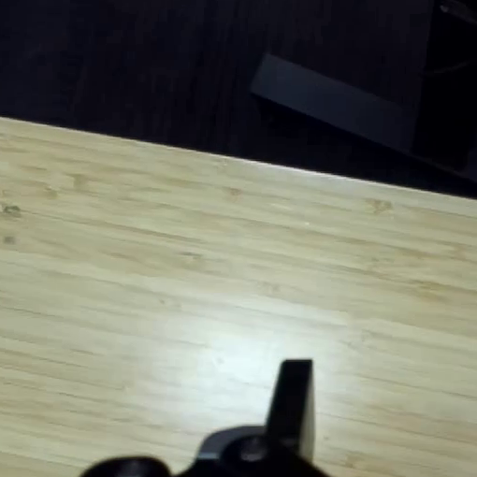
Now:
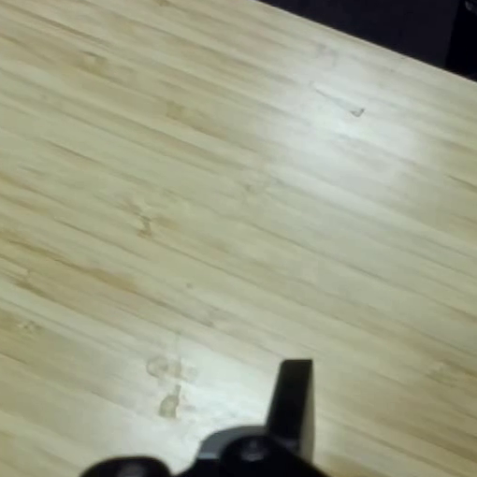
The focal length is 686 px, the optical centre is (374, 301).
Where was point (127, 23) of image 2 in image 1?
[210, 219]
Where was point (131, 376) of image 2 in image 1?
out of view
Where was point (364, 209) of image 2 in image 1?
[447, 341]
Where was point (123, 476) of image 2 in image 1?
on the gripper
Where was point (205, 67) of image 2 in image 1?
[285, 245]
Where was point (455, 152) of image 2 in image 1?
out of view
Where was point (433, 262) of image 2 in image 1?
out of view
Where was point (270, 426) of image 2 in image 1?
on the gripper
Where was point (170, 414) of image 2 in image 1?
out of view
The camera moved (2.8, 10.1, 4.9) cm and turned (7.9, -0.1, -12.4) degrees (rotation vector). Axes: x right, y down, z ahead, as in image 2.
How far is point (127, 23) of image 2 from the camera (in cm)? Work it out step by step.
In image 1: (210, 219)
Lens distortion: small
Without the rotation = (210, 219) rotated by (-7.9, 0.1, 12.4) degrees = (224, 281)
Shift in y = 281 − 23 = 258 px
Pixels from centre = 281 − 301 = -20 px
Depth = (focal length × move down − pixels from centre × move ahead) / shift = (686 × 10.1 − (-20) × 4.9) / 258 = (6928.6 − (-98)) / 258 = 7026.6 / 258 = 27.2 cm
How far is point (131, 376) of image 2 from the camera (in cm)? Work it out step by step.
In image 1: out of view, so can't triangulate
Estimated depth ≈ 23.7 cm
